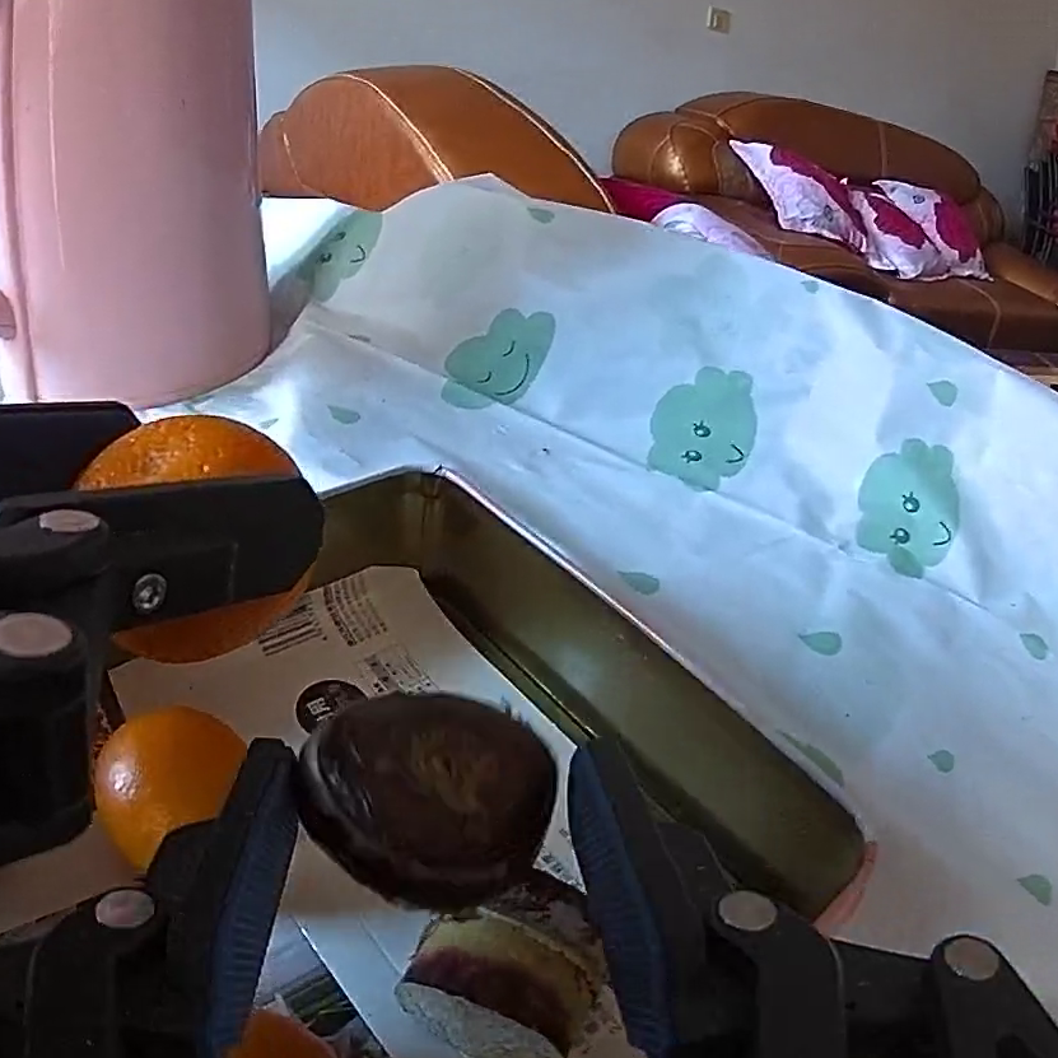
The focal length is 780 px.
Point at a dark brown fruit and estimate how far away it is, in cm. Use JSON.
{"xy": [429, 798], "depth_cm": 10.3}
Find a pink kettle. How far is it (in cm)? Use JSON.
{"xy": [111, 46], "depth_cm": 23.7}
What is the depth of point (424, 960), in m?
0.12
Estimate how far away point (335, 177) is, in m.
1.37
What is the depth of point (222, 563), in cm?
9.9
